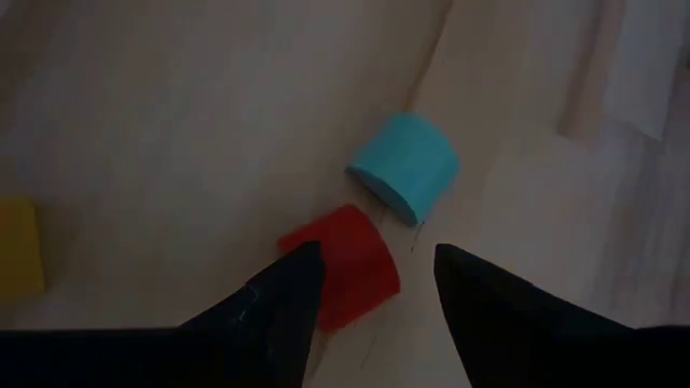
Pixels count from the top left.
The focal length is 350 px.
1. To grab the light blue block located at [405, 165] from the side while staying clear of the yellow block located at [23, 285], approach from its right or left side, camera's view?
right
2. Suppose someone exchanges the positions of the yellow block located at [23, 285] and the light blue block located at [405, 165]; where would the light blue block located at [405, 165] sit relative to the yellow block located at [23, 285] in the photo, left or right?
left
3. After applying np.flipud to the image, which would appear lower, the yellow block located at [23, 285] or the light blue block located at [405, 165]?
the light blue block
